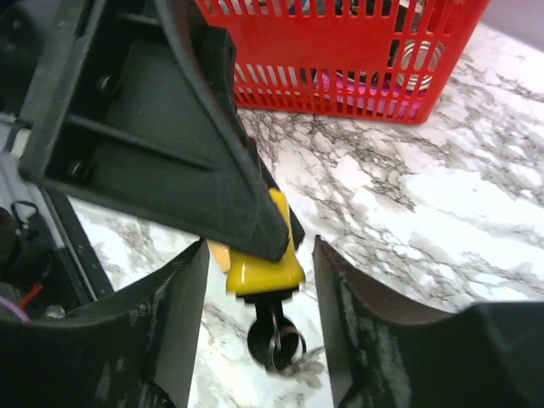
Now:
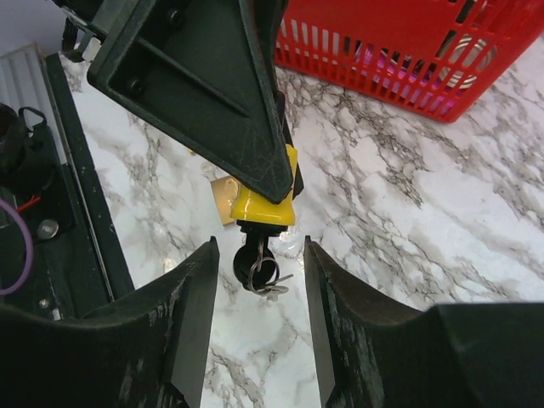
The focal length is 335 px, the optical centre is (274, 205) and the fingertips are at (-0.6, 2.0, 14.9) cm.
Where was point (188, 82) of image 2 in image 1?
[138, 149]
